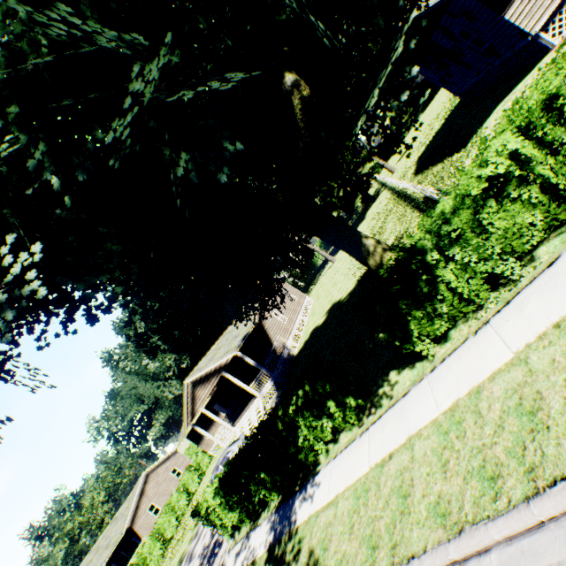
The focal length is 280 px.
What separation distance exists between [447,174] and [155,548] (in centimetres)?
3852

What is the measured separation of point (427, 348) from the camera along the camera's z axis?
273 inches

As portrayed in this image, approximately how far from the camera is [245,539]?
10688 mm

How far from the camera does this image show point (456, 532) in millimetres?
3953

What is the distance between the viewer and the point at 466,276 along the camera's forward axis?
6129mm

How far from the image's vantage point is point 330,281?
3142 cm

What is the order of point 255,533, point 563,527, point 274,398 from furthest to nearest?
point 274,398 → point 255,533 → point 563,527

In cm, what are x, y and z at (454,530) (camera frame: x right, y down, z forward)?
(242, 350, 400)

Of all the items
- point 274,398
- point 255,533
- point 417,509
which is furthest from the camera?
point 274,398

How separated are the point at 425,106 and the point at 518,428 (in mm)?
60581

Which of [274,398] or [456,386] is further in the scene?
[274,398]

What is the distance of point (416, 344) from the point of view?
6.88 metres

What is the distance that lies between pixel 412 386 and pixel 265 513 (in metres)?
8.22

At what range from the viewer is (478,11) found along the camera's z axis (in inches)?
461

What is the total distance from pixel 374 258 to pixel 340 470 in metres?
5.78

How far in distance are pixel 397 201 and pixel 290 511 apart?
70.3ft

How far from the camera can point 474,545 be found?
3.69m

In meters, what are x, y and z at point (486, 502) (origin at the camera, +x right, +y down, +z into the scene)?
(2.76, 2.97, 3.83)

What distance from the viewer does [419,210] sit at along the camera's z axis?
15.2 m

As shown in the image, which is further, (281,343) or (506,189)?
(281,343)

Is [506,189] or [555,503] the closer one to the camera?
[555,503]

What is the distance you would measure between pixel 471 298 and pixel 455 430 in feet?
9.56

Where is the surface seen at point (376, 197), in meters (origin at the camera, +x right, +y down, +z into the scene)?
(12.53, -11.46, 38.00)
